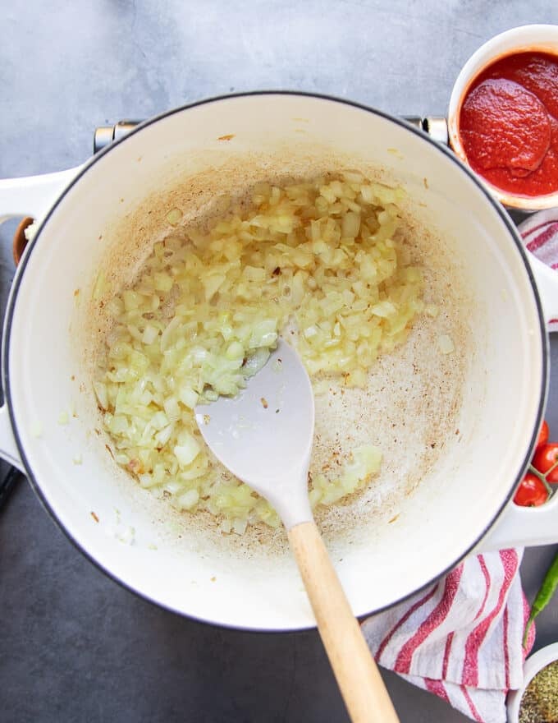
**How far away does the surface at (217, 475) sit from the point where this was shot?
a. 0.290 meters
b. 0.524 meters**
b. 0.524 meters

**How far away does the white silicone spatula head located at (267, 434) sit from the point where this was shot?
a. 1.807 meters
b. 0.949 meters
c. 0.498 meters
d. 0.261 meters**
c. 0.498 meters

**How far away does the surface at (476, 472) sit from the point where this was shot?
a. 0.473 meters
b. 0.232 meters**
a. 0.473 meters

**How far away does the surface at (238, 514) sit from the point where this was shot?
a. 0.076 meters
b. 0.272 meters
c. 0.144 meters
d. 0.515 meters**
d. 0.515 meters

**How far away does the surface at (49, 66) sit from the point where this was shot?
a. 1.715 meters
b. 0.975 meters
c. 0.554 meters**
c. 0.554 meters

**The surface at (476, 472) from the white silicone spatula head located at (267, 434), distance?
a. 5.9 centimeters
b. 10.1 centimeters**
b. 10.1 centimeters

